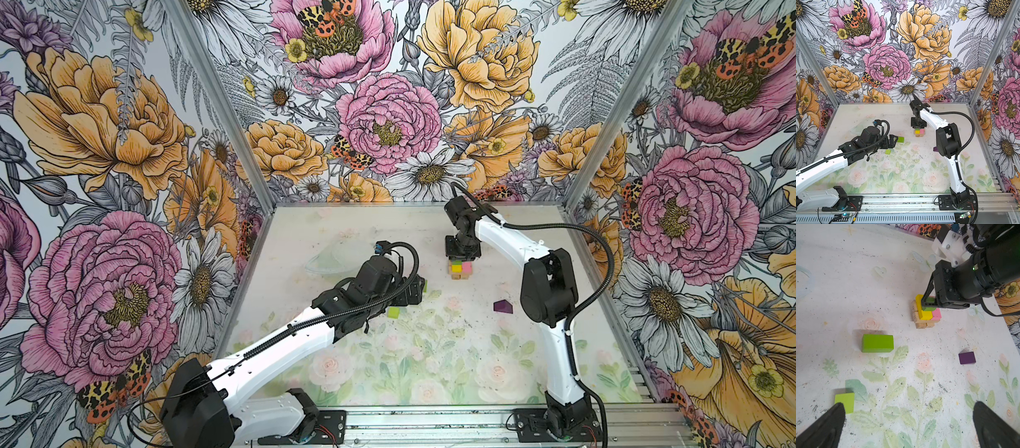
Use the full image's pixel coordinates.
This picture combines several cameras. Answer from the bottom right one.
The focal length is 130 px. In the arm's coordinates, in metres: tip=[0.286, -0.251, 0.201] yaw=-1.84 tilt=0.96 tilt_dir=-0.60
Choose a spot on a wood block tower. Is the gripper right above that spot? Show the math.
Wood block tower: pixel (925, 314)
Going straight down, the gripper lands at: (866, 404)
Error right in the picture ≈ 0.109 m
Error up in the picture ≈ 0.184 m
Picture right, in the arm's axes = (cos(yaw), sin(yaw)) = (cos(-1.84), sin(-1.84)) = (-0.266, -0.964)
Picture up, in the arm's axes = (-sin(yaw), cos(yaw)) = (0.964, -0.266)
Move = error right · picture right + error up · picture up = 0.109 · (-0.266, -0.964) + 0.184 · (0.964, -0.266) = (0.148, -0.154) m
Goal = tip + move = (0.286, -0.251) + (0.148, -0.154) = (0.434, -0.405) m
Length of the move = √(0.148² + (-0.154)²) = 0.214 m
Lined up (within 0.02 m)? 0.214 ≥ 0.02, so no
